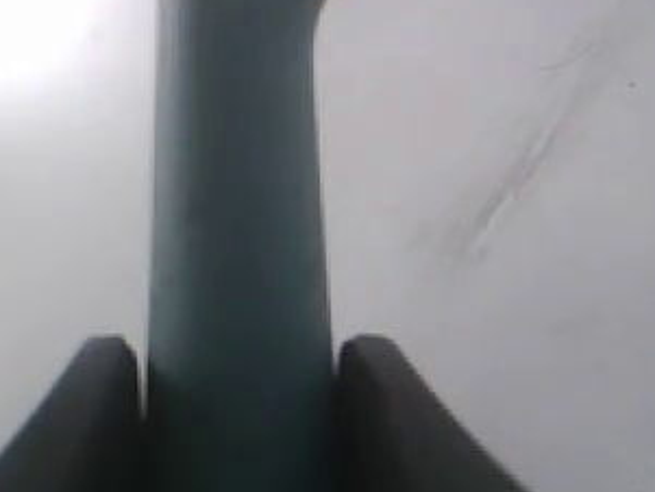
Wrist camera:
The spot at (112, 268) vs the spot at (379, 229), which is nearer the lens?
Answer: The spot at (379, 229).
Which object, the spot at (547, 264) or the spot at (325, 85), has more distance to the camera?
Answer: The spot at (325, 85).
Tell me how far into the scene the spot at (479, 414) sits, measured from the camera. Report lengths in inches.
Answer: ~11.9 in.
Let me know the depth of the spot at (492, 88). Report lengths in inches.
Answer: ~12.5 in.
